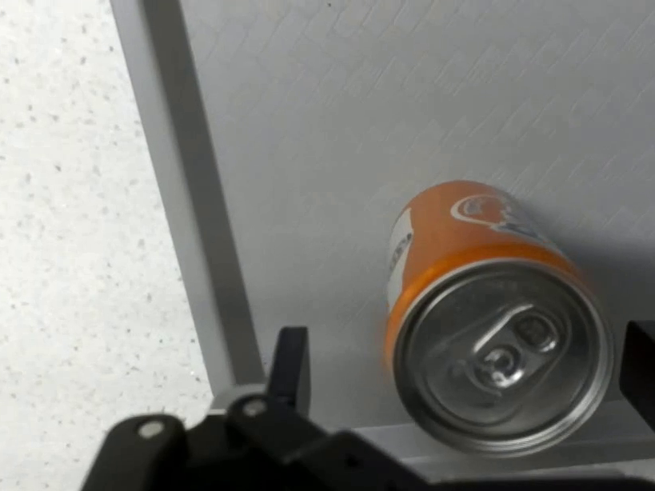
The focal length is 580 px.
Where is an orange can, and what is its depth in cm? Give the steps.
Position in the image: (498, 346)
Edges: (389, 370), (578, 269)
Size in the image = sqrt((578 - 389)**2 + (370 - 269)**2) = 214 px
Actual size ~ 5.2 cm
Depth = focal length * actual size / size in the image = 580 * 5.2 / 214 = 14.1 cm
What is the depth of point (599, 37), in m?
0.214
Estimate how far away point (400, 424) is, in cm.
27.1
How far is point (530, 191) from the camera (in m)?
0.233
